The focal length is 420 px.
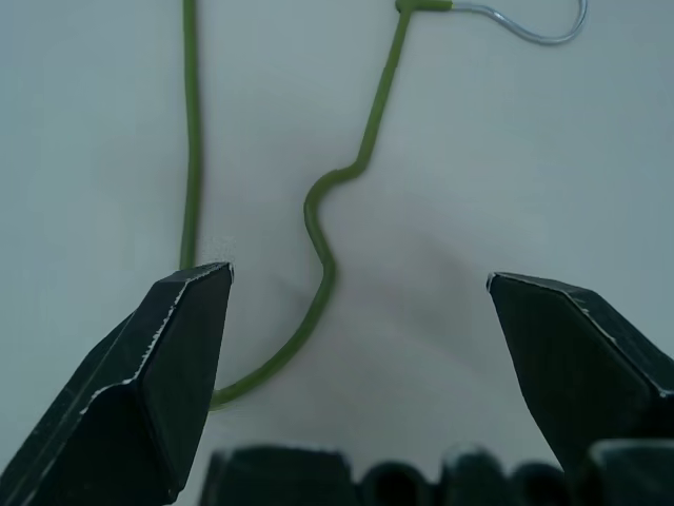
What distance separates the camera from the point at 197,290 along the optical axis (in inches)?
3.01

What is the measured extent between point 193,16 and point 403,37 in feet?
0.284

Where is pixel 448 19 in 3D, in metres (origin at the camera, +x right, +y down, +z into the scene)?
(0.052, -0.105, 0.186)

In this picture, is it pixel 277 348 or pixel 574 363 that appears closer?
pixel 574 363

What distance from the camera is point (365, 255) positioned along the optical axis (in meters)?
0.152

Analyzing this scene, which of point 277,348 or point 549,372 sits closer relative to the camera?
point 549,372

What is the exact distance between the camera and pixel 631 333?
0.209 ft

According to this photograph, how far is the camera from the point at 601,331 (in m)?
0.064

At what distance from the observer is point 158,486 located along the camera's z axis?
0.208ft

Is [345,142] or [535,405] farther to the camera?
[345,142]

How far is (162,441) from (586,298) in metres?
0.072

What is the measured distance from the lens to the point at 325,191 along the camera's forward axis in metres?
0.157

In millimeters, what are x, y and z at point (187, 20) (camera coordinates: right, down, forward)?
(-57, -92, 162)

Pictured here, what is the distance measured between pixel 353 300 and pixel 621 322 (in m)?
0.089

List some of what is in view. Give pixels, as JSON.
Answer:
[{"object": "wire hanger", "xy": [317, 226]}]

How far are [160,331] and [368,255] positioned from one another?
0.098m

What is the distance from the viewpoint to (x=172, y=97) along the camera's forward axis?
15.7 centimetres

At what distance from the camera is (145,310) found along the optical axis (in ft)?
0.220
